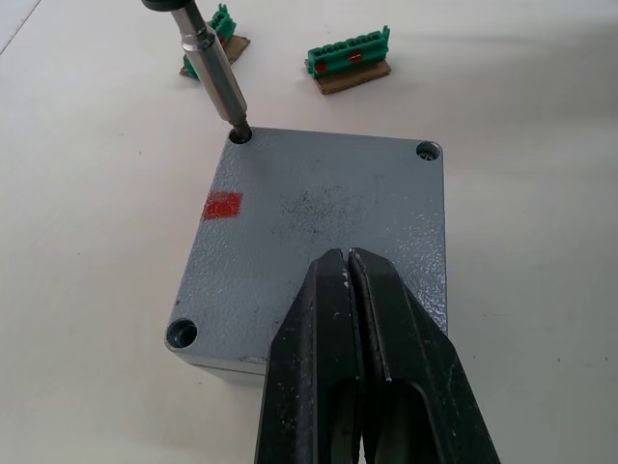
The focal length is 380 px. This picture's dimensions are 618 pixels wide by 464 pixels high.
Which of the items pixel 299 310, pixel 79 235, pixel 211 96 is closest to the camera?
pixel 299 310

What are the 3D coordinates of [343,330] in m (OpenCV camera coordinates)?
(0.006, 0.017, 0.065)

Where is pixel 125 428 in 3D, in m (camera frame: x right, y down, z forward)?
(-0.058, 0.063, 0.118)

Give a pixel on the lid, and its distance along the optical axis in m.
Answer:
[318,209], 0.103 m

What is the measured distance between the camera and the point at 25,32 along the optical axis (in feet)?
0.730

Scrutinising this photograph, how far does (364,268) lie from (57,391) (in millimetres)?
112

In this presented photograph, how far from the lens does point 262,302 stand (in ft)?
0.295

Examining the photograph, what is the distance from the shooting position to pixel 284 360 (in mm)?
64

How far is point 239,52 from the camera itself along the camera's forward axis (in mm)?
209

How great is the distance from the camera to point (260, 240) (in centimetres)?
9.9

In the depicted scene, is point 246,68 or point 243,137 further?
point 246,68

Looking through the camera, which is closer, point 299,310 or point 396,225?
point 299,310

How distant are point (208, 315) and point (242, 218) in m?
0.027

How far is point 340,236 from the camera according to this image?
9.9 centimetres

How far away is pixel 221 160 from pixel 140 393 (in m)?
0.081

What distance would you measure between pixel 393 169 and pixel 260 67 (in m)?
0.129

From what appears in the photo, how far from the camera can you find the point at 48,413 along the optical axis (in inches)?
4.77

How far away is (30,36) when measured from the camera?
0.723ft
